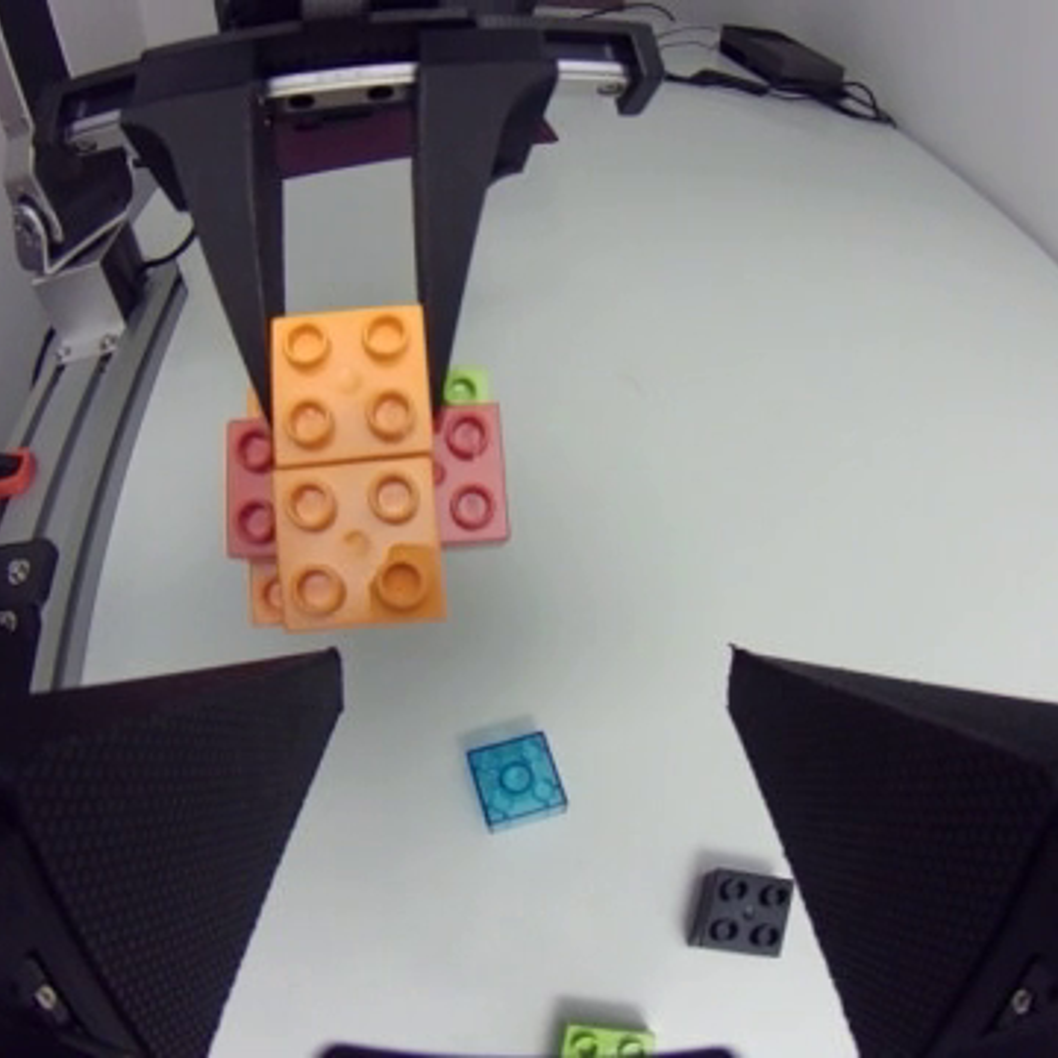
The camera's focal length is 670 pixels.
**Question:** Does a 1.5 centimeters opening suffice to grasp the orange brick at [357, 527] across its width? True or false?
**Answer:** false

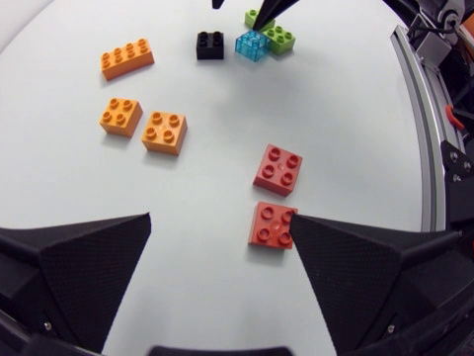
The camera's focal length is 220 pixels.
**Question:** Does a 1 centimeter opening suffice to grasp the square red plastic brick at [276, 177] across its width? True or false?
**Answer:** false

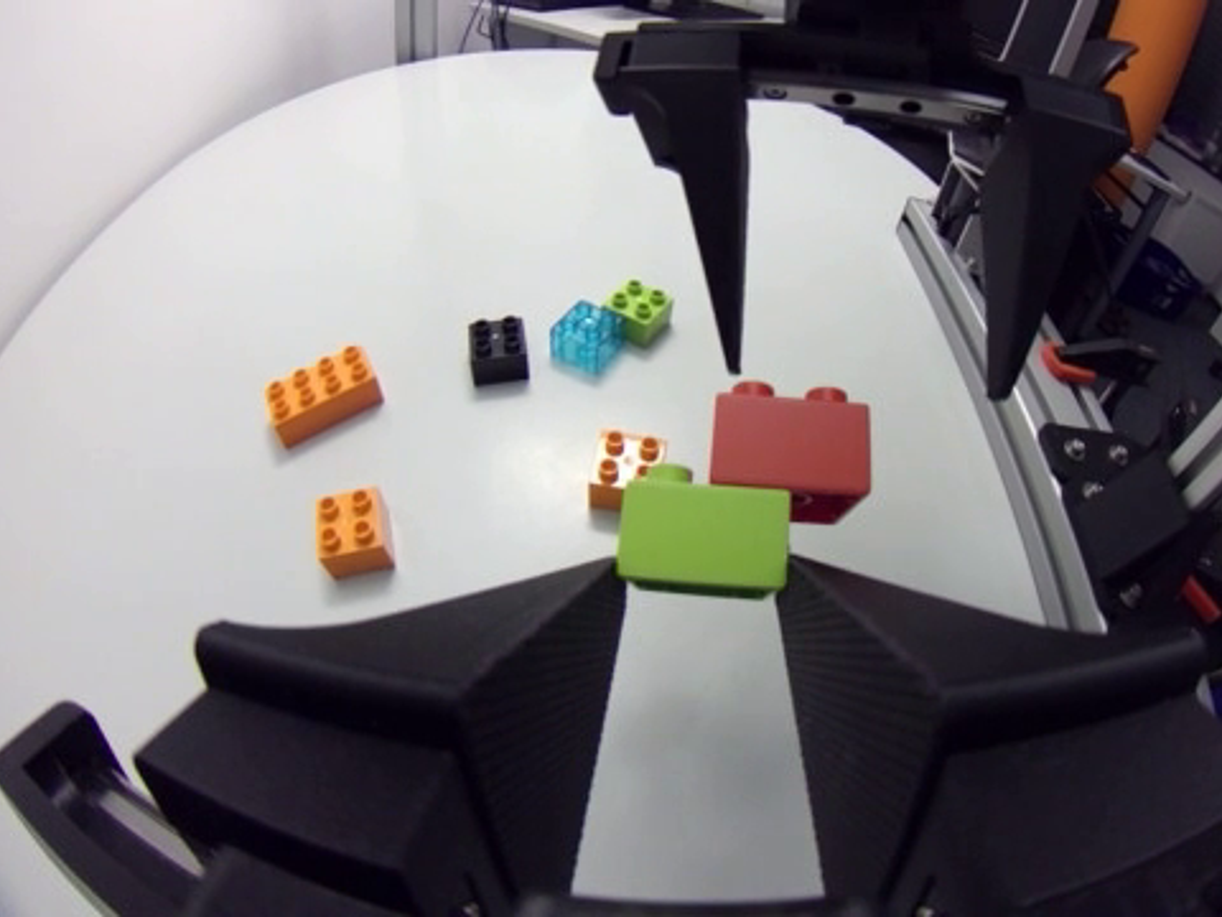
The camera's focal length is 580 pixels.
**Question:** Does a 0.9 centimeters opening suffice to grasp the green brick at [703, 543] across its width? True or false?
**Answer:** false

